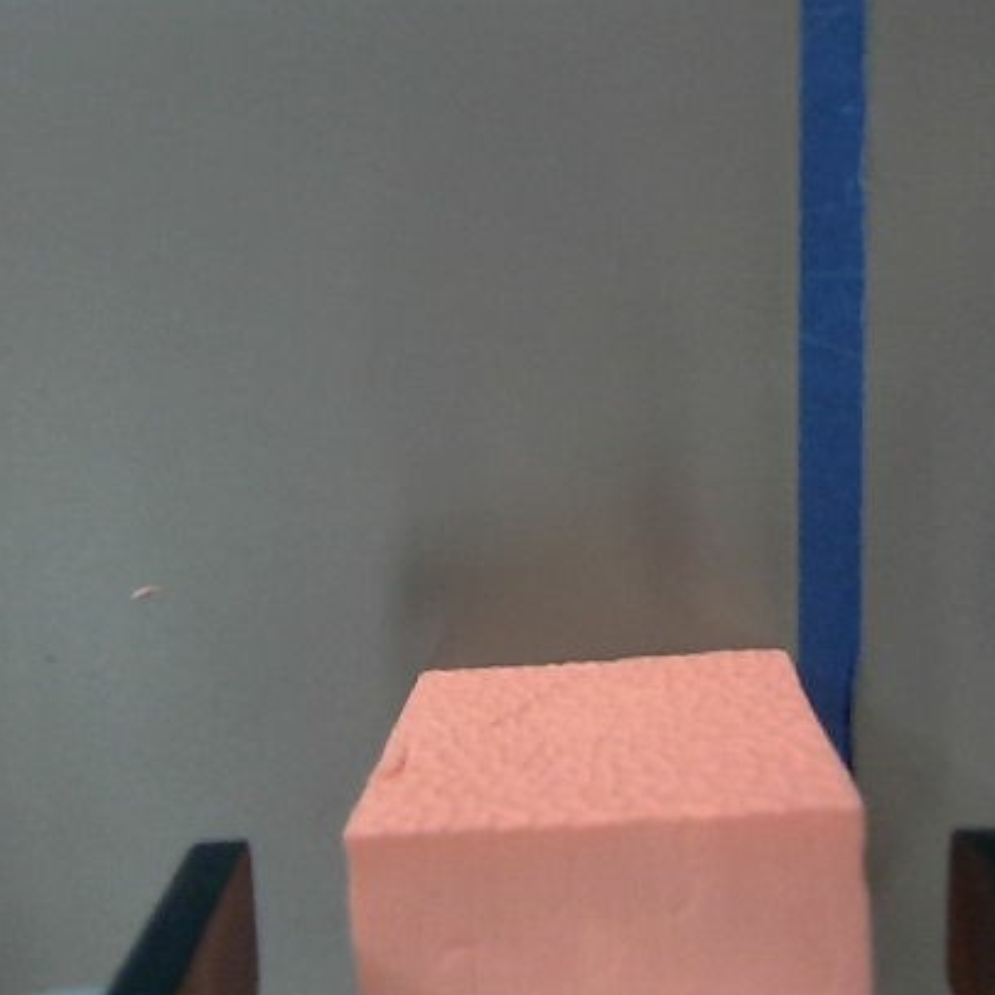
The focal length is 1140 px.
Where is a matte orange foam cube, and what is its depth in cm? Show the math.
Location: (598, 851)
Edges: (347, 843), (863, 843)
Size in pixels = 863 − 347 = 516 px
True size ≈ 5.7 cm
Depth = focal length × true size ÷ size in pixels = 1140 × 5.7 ÷ 516 = 12.6 cm
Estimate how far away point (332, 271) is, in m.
0.180
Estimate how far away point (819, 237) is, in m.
0.174
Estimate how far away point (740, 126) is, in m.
0.173
